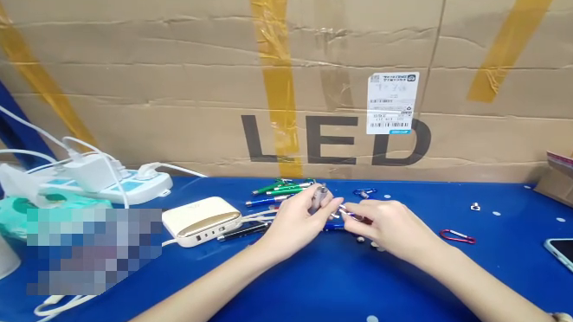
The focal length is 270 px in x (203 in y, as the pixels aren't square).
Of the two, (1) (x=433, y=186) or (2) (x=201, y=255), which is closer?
(2) (x=201, y=255)

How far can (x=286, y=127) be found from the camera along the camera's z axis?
0.493 metres

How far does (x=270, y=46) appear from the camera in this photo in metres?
0.410

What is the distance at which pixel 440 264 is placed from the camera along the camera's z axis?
22.3cm

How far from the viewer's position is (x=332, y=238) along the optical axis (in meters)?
0.354

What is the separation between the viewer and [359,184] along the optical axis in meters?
0.507

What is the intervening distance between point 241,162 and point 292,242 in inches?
12.47

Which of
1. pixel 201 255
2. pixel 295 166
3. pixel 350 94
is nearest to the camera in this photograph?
pixel 201 255

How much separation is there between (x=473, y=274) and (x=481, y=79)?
13.99 inches

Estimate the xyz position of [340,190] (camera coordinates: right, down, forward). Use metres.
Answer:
(0.099, 0.072, 0.489)

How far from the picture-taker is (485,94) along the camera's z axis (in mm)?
379

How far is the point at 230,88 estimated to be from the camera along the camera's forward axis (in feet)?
1.544

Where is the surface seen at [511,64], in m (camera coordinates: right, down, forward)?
(0.320, -0.185, 0.347)

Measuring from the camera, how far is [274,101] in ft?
1.533

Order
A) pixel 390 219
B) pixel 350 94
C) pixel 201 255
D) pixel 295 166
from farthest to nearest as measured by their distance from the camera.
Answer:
pixel 295 166, pixel 350 94, pixel 201 255, pixel 390 219

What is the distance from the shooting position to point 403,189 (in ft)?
1.534

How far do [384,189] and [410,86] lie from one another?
0.232 metres

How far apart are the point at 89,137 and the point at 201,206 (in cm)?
31.5

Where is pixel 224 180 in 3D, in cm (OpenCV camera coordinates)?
(-12.4, 5.5, 59.5)

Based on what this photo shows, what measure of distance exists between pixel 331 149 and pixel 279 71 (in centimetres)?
18.9

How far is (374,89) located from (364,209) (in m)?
0.257

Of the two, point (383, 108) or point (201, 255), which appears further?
point (383, 108)

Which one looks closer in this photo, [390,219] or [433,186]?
[390,219]
